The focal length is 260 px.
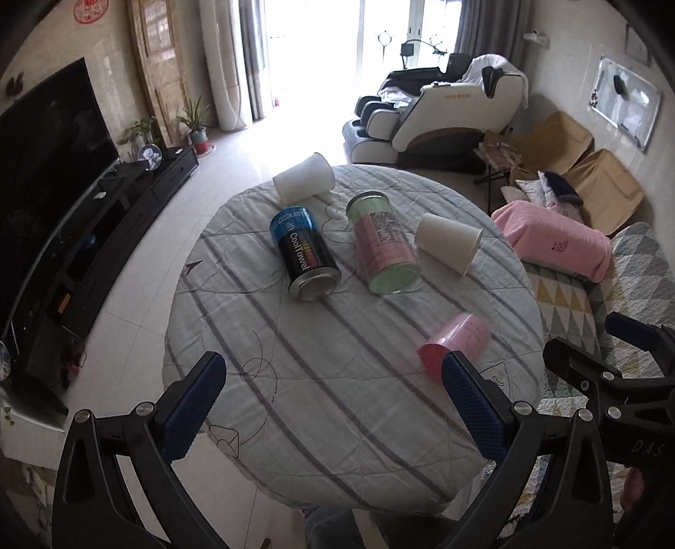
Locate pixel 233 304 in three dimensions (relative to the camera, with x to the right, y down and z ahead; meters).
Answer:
(-0.126, 0.034, 0.317)

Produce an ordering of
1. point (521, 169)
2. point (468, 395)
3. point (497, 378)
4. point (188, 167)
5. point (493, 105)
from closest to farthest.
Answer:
point (468, 395) → point (497, 378) → point (521, 169) → point (493, 105) → point (188, 167)

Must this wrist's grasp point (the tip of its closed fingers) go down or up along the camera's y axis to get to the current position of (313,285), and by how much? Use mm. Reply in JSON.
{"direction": "up", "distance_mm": 26}

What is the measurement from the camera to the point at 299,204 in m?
0.427

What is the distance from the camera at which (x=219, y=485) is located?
66.9 cm

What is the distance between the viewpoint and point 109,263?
1096mm

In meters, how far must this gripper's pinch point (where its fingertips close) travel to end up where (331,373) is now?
0.158

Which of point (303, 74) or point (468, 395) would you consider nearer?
point (468, 395)

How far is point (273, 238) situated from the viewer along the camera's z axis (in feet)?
1.103

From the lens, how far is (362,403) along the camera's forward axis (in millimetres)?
252

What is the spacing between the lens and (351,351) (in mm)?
287

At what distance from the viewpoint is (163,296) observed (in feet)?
3.715

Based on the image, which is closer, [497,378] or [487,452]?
[487,452]

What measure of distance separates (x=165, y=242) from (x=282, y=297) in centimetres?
141.0

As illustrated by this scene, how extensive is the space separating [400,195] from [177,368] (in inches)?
17.69

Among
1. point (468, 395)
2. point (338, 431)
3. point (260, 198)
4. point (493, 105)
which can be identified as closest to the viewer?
point (468, 395)

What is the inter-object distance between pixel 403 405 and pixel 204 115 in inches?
111.61

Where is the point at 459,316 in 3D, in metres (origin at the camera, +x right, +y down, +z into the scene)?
(0.144, 0.044, 0.268)

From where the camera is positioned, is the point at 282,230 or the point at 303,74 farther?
the point at 303,74

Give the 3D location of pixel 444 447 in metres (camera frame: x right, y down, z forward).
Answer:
(0.122, 0.182, 0.218)

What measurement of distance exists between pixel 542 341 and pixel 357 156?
5.735ft

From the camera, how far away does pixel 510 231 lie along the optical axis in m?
0.749

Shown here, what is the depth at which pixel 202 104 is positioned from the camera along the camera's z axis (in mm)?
1935

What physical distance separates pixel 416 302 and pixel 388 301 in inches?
1.46

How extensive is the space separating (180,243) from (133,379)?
2.649ft

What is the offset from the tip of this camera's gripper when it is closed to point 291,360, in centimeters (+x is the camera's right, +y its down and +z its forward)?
(-4.5, 5.7, 15.1)

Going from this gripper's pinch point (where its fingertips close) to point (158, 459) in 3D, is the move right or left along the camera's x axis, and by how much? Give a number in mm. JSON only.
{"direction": "left", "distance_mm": 44}
